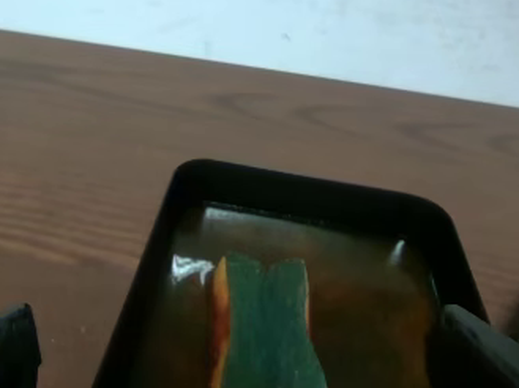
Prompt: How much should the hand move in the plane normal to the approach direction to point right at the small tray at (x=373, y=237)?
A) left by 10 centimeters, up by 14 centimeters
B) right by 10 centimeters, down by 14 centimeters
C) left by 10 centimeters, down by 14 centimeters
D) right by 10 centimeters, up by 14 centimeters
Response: B) right by 10 centimeters, down by 14 centimeters

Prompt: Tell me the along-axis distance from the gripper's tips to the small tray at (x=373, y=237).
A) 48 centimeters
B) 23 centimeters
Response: B) 23 centimeters

